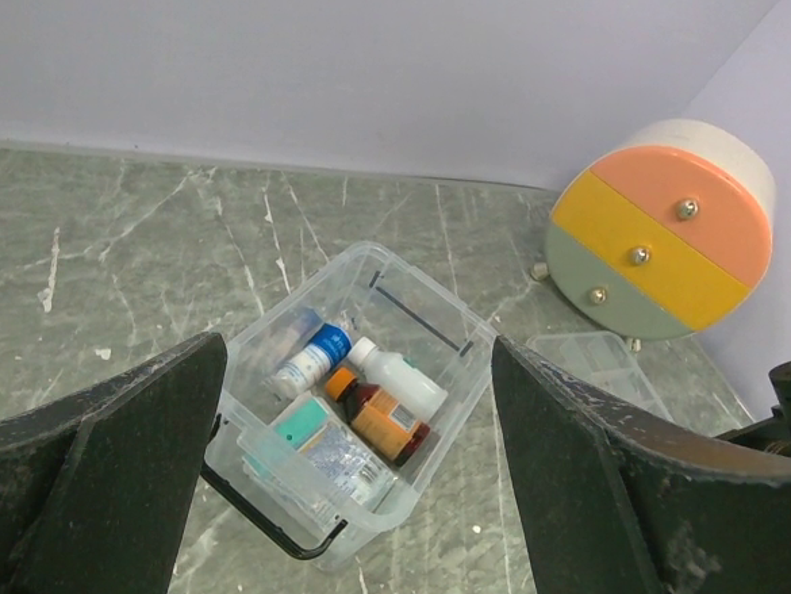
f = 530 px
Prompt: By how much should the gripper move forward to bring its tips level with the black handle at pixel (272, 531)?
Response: 16 millimeters

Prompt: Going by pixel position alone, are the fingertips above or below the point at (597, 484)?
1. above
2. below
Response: 1. above

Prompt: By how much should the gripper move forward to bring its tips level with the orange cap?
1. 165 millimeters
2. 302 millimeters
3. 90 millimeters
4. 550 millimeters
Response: 1. 165 millimeters

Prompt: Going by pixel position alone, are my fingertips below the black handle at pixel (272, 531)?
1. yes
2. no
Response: 2. no

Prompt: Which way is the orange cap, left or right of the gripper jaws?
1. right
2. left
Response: 2. left

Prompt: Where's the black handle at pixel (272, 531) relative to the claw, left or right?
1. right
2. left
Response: 2. left

